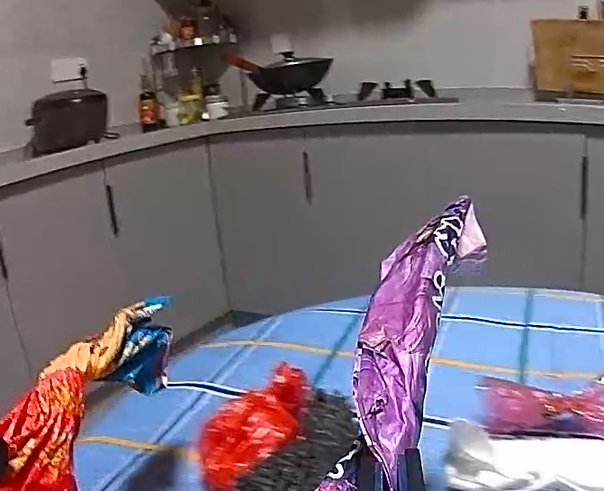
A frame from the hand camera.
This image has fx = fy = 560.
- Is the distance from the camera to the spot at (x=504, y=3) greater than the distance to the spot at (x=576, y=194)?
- Yes
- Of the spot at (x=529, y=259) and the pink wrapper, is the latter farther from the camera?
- No
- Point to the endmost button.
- Not in this picture
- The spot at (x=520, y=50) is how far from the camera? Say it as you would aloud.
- One hundred seventy-eight centimetres
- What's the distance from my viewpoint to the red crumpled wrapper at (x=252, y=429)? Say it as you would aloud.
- Thirty-one centimetres
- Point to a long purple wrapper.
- (x=401, y=361)
